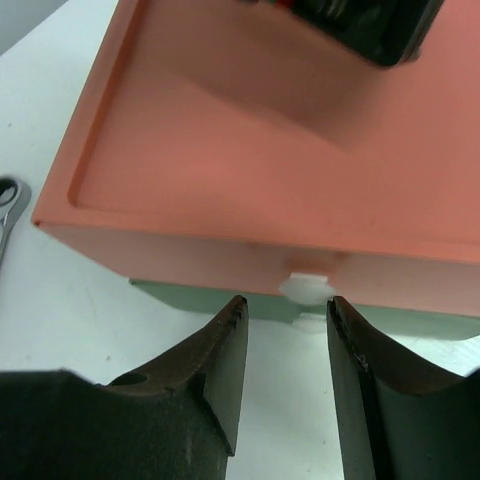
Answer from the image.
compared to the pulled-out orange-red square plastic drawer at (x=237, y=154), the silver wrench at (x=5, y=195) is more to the left in this shot.
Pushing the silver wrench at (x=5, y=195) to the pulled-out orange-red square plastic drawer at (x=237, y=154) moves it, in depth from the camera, closer
